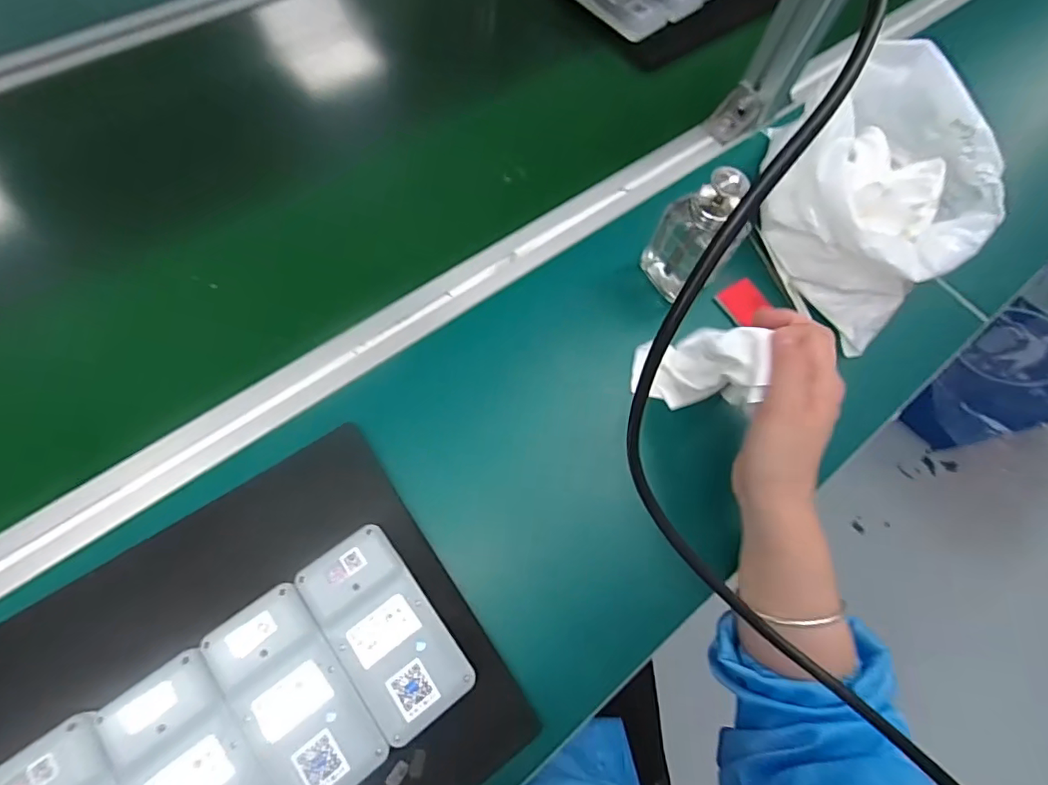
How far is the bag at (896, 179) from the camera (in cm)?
44.6
